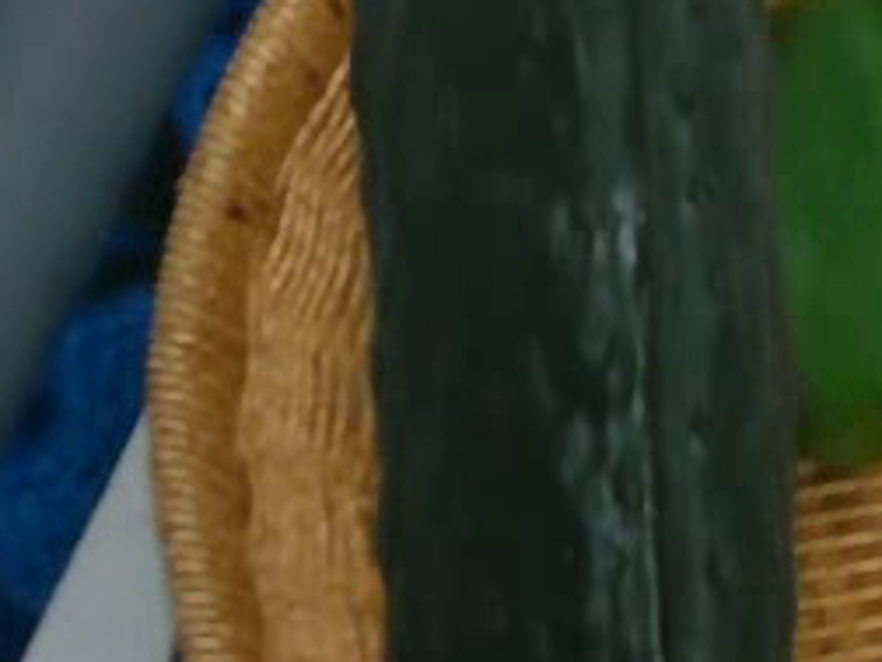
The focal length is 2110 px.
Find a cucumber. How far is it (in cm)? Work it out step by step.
Position in the image: (582, 380)
Edges: (379, 412), (791, 386)
Size in the image = sqrt((791 - 379)**2 + (412 - 386)**2) = 413 px
Real size ~ 3.0 cm
Depth = focal length * real size / size in the image = 2110 * 3.0 / 413 = 15.3 cm
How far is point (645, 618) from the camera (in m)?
0.144
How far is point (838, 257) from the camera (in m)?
0.348
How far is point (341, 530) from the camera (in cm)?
41.7
